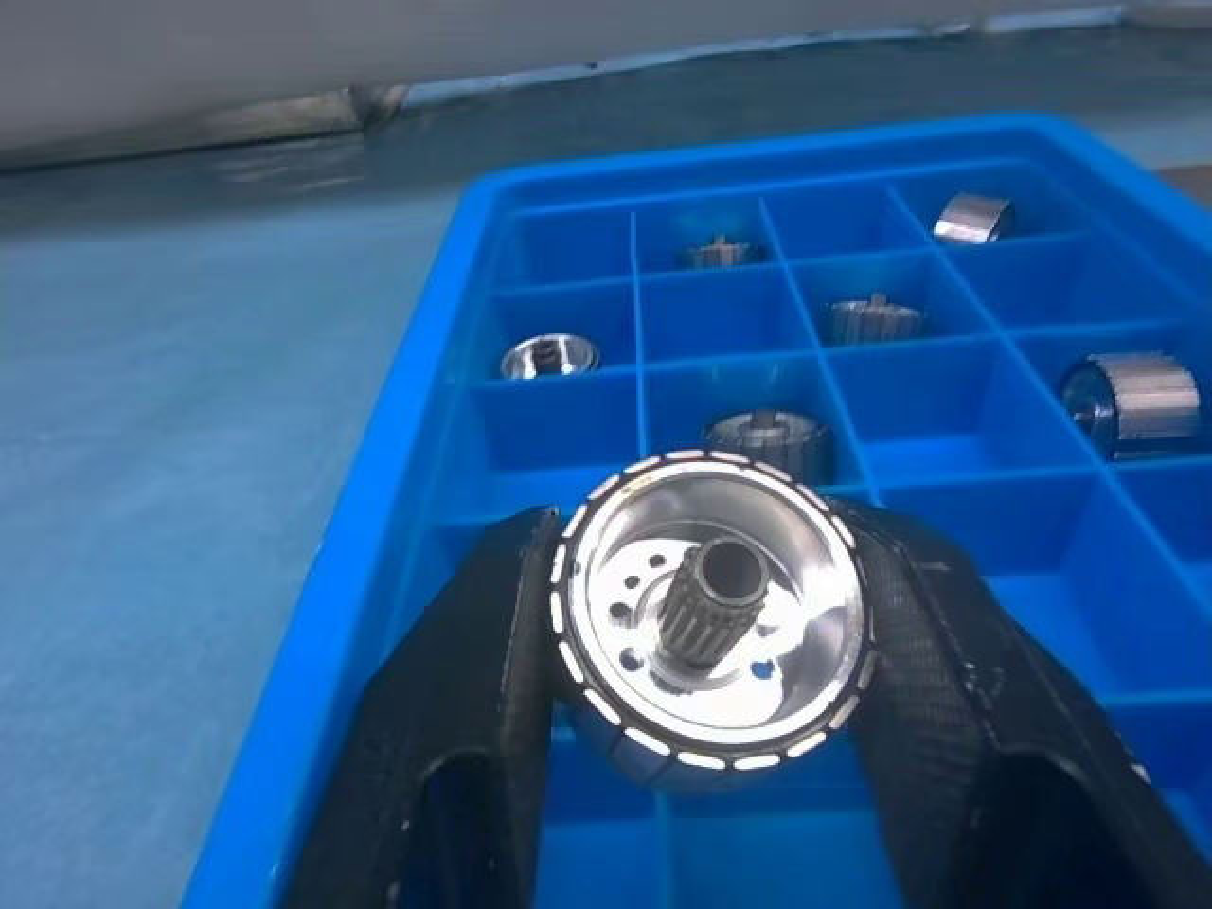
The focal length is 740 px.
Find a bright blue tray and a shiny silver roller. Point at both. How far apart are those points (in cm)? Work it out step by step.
Bright blue tray: at (570, 228), depth ≈ 29.7 cm
Shiny silver roller: at (711, 635), depth ≈ 8.0 cm
Offset across the image ≈ 11.5 cm
Depth offset = 29.7 - 8.0 = 21.7 cm
Total distance = sqrt(offset across the image^2 + depth offset^2) = sqrt(11.5^2 + 21.7^2) = 24.6 cm
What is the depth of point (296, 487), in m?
0.261
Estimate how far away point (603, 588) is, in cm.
8.7
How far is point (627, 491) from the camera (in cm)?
9.3
